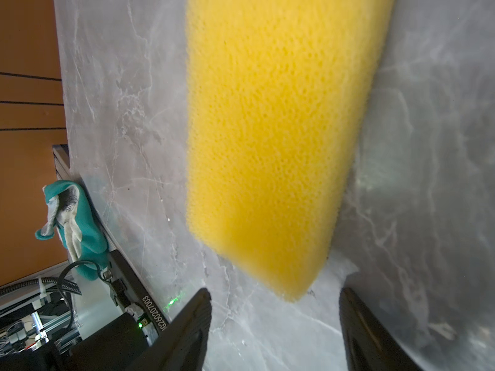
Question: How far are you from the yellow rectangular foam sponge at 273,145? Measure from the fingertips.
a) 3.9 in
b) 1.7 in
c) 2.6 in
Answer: c

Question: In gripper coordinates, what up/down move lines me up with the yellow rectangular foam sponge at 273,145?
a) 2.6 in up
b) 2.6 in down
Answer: a

